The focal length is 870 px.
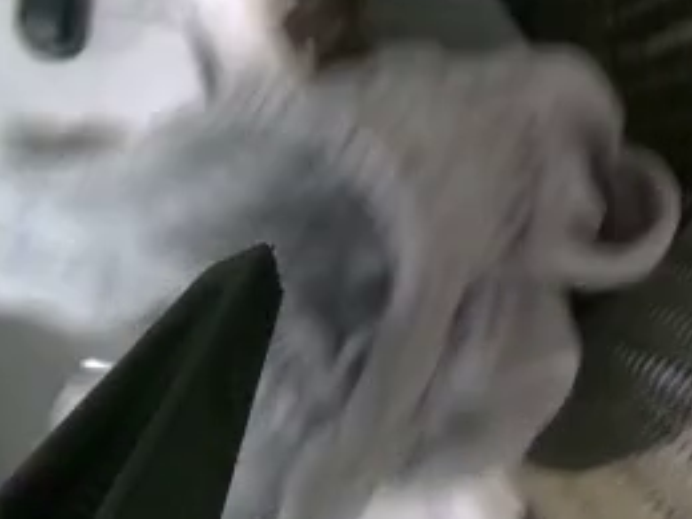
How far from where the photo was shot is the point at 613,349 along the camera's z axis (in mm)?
484

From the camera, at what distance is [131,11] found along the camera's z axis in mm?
654

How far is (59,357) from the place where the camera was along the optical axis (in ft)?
2.180

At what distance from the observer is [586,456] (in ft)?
1.288

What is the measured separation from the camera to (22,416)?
2.182ft

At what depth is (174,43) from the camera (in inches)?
25.89

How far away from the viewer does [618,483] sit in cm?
37.1

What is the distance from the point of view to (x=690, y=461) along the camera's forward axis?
14.49 inches

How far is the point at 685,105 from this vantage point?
20.84 inches
